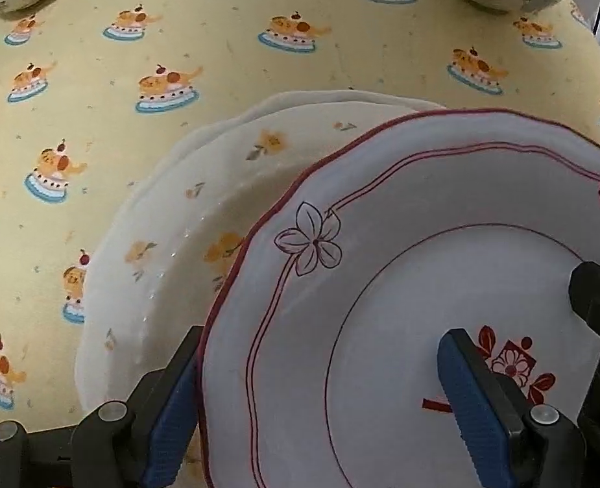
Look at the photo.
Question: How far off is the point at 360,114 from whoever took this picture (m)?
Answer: 0.152m

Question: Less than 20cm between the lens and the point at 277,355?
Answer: Yes

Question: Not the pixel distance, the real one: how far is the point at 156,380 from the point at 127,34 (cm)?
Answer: 23.6cm

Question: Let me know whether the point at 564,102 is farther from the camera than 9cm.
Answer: Yes

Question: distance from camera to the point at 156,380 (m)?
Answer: 0.089m

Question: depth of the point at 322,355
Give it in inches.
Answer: 4.6in

